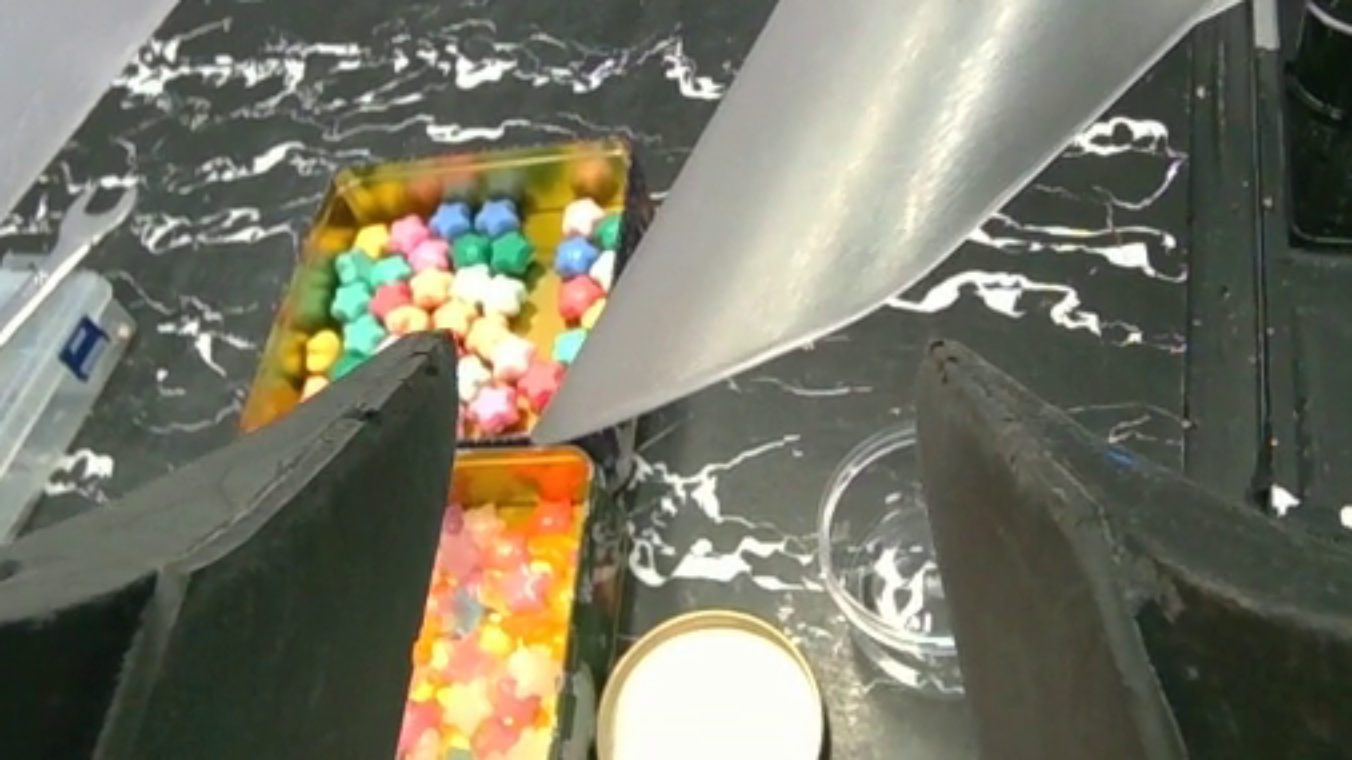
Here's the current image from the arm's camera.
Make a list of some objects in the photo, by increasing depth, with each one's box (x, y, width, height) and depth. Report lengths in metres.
clear glass bowl: [819, 424, 144, 272]; 0.460 m
yellow candy tray: [240, 141, 411, 342]; 0.608 m

